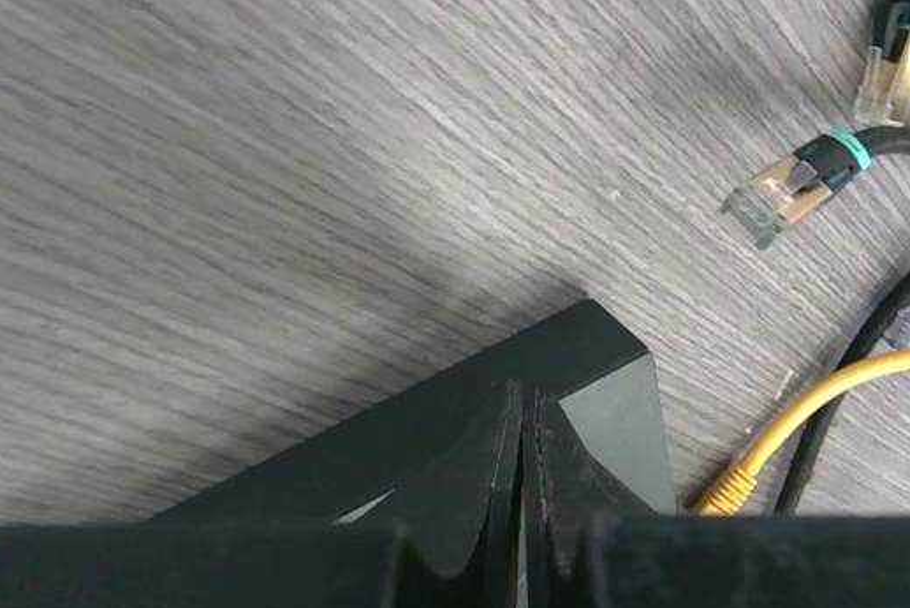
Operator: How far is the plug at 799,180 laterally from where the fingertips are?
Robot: 5.4 centimeters to the right.
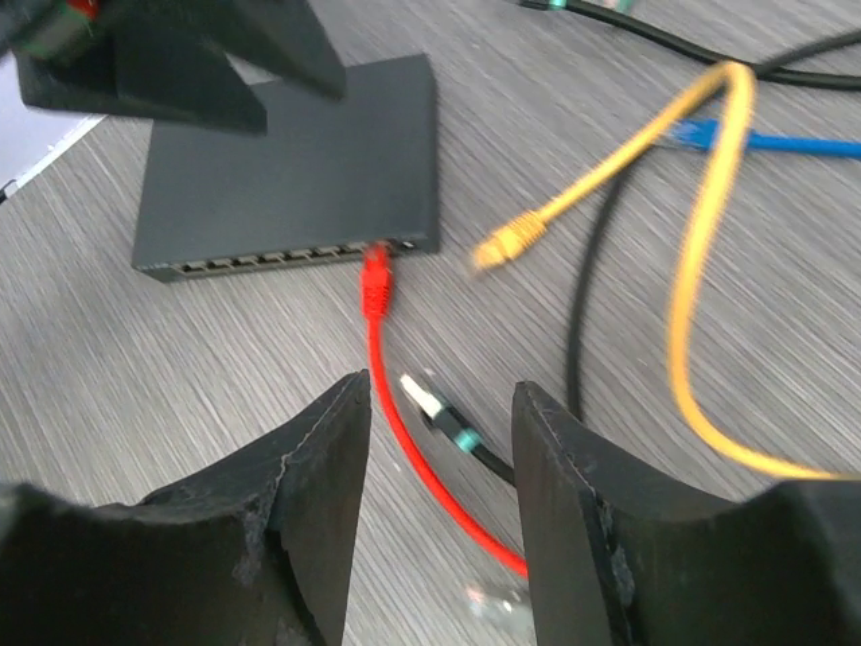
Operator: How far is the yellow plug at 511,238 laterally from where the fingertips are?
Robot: 3.3 centimeters to the right.
